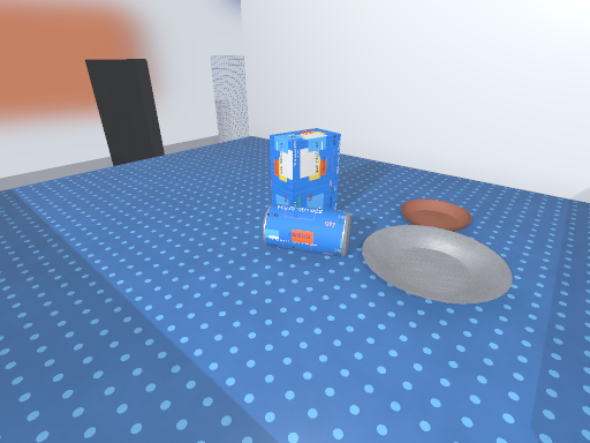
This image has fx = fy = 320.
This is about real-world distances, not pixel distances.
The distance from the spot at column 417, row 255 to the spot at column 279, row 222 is 21 centimetres.
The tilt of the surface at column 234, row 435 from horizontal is 0 deg.
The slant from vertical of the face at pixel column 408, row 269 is 90 deg.
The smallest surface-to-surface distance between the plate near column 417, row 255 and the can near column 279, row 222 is 2 centimetres.
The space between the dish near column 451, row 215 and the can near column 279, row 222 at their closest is 12 centimetres.
